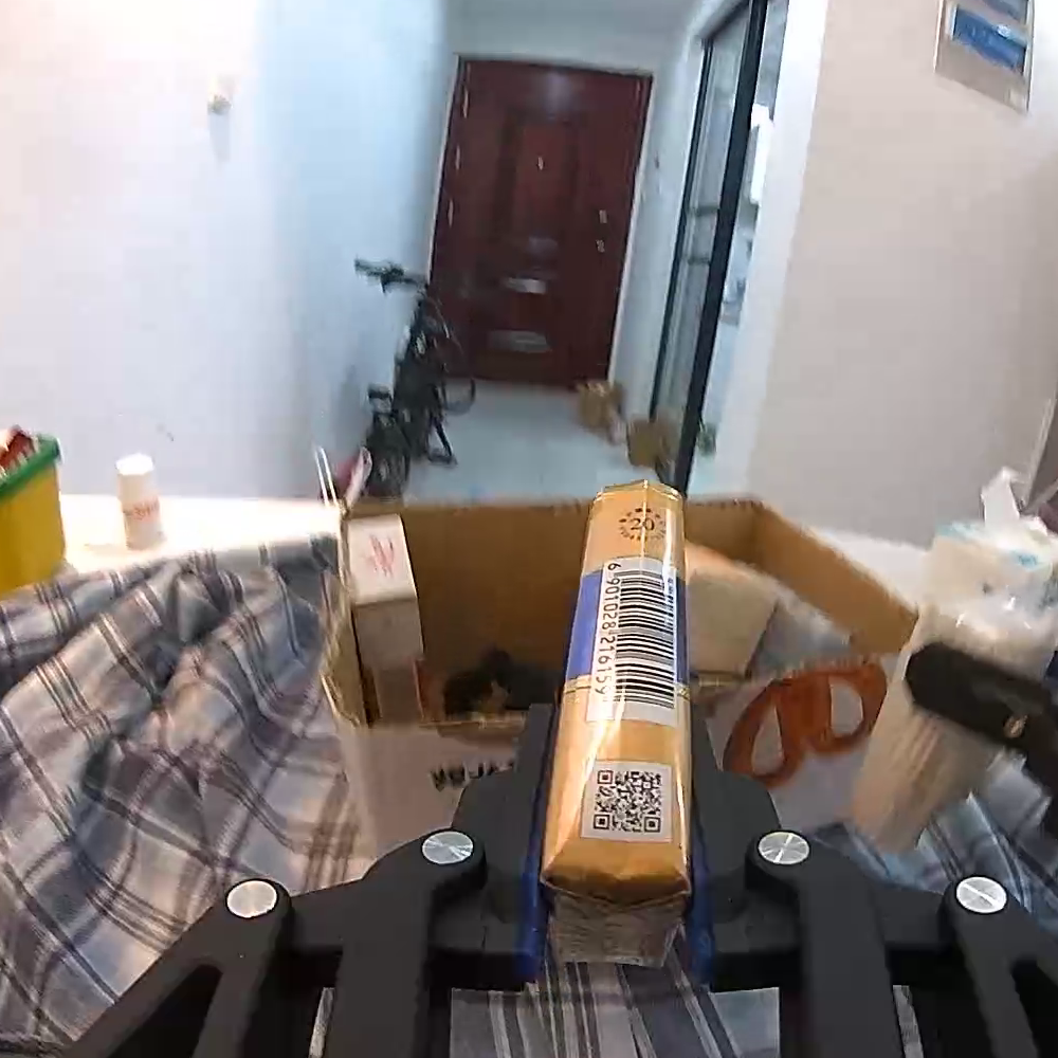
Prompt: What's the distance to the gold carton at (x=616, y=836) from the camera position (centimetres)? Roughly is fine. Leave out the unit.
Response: 8

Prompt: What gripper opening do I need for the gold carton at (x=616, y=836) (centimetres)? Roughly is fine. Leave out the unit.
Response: 2

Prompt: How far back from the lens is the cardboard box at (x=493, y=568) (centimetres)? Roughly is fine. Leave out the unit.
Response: 29

